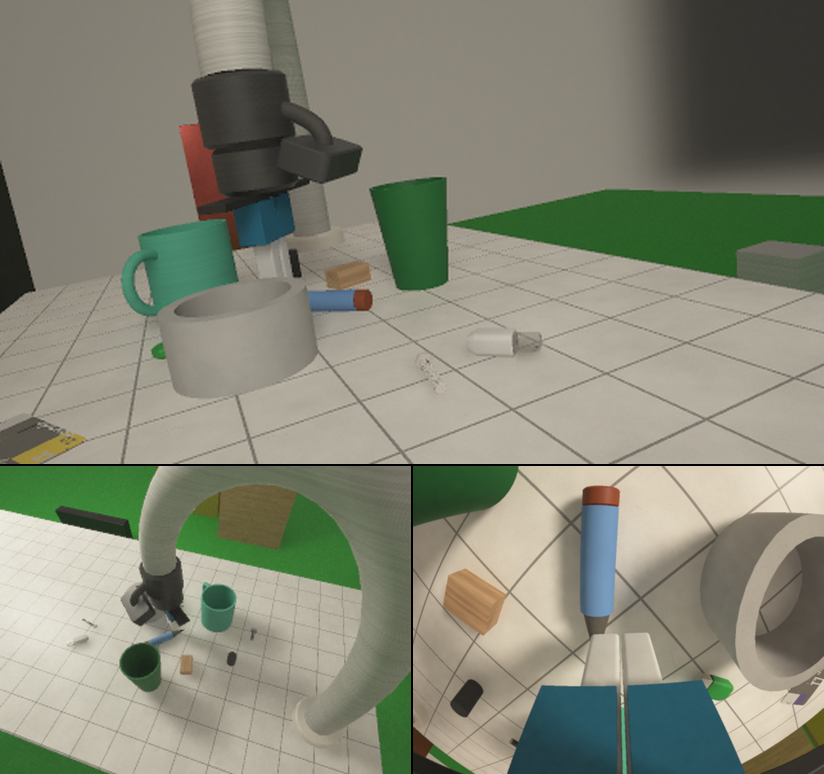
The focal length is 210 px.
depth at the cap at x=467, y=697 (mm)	142
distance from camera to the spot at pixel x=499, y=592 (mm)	121
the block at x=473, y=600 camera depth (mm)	107
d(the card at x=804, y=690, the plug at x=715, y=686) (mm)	133
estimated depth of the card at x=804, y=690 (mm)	159
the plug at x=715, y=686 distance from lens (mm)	140
